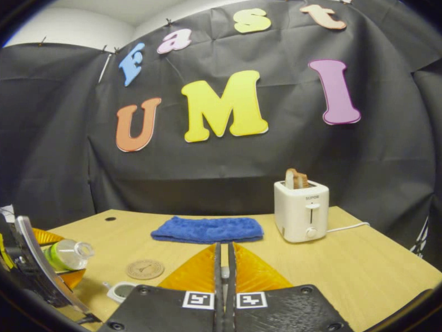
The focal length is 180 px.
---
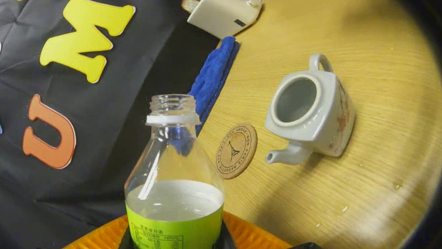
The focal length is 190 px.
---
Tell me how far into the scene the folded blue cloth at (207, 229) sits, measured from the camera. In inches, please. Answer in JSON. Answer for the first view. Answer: {"value_in": 20.8}
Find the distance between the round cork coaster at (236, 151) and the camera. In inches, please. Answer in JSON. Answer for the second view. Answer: {"value_in": 9.5}
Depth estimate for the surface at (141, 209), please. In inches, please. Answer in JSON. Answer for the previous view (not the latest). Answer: {"value_in": 33.0}
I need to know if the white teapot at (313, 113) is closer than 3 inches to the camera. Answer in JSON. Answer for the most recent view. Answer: {"value": false}
